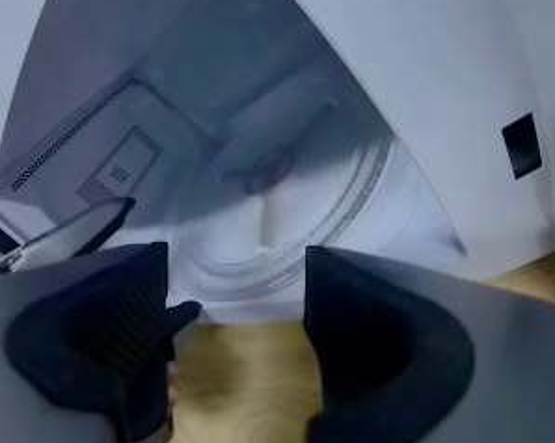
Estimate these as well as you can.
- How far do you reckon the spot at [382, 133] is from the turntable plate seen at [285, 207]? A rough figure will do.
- Around 4 in
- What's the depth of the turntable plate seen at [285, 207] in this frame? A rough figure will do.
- Around 9 in
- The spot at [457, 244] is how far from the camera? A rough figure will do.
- Around 5 in
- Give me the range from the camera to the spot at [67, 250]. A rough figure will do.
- Around 6 in
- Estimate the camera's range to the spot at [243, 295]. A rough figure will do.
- Around 8 in
